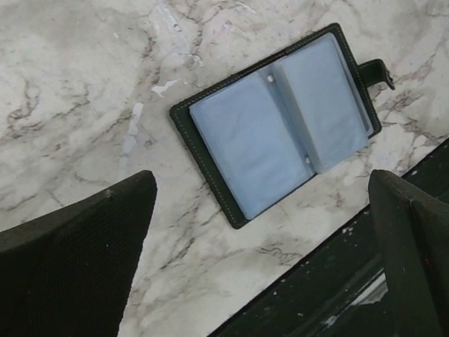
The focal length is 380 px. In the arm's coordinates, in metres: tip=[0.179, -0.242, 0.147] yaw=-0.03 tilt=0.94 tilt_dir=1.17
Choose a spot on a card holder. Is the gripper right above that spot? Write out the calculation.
Card holder: at (272, 125)
Where the gripper would land: (184, 153)
Error right in the picture ~ 0.065 m
Error up in the picture ~ 0.020 m
Picture right, in the arm's axes = (cos(yaw), sin(yaw)) = (cos(-0.03), sin(-0.03)) = (1.000, -0.030)
Picture up, in the arm's axes = (-sin(yaw), cos(yaw)) = (0.030, 1.000)
Move = error right * picture right + error up * picture up = 0.065 * (1.000, -0.030) + 0.020 * (0.030, 1.000) = (0.066, 0.018) m
Target = tip + move = (0.179, -0.242) + (0.066, 0.018) = (0.245, -0.224) m
Distance to move = sqrt(0.066**2 + 0.018**2) = 0.068 m
Lined up (within 0.02 m)? 0.068 >= 0.02, so no
